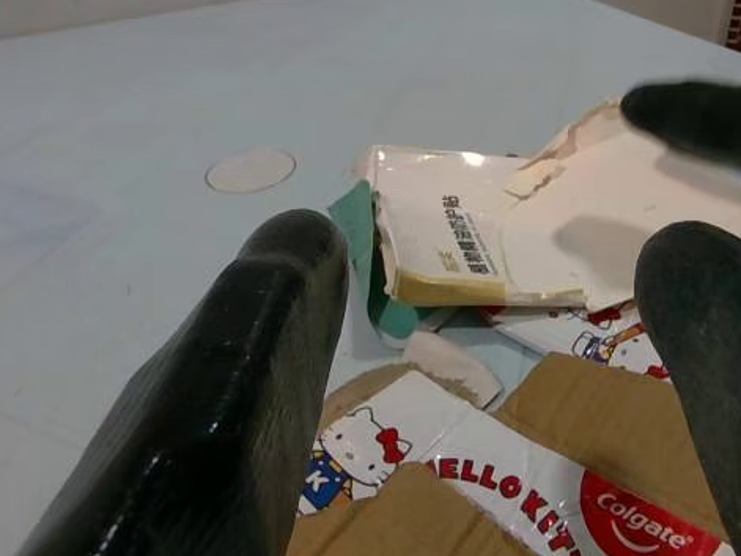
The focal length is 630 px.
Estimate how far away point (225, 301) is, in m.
0.072
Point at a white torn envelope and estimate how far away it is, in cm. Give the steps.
Location: (548, 230)
Edge pixels: (381, 248), (730, 182)
Size in the image = sqrt((730 - 381)^2 + (248 - 182)^2) = 355 px
True size ≈ 15.3 cm
Distance from the camera = focal length * true size / size in the image = 630 * 15.3 / 355 = 27.2 cm
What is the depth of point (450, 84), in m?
0.459
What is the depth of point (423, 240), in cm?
25.8
